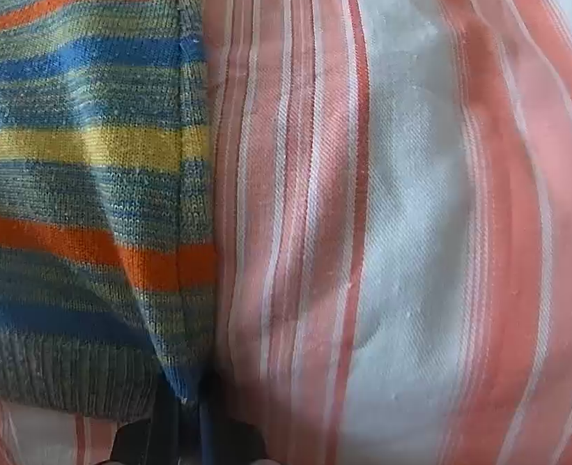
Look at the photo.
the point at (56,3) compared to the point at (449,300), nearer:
the point at (449,300)
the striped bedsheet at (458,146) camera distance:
95 millimetres
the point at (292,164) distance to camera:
95 millimetres
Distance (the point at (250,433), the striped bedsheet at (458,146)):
79 millimetres
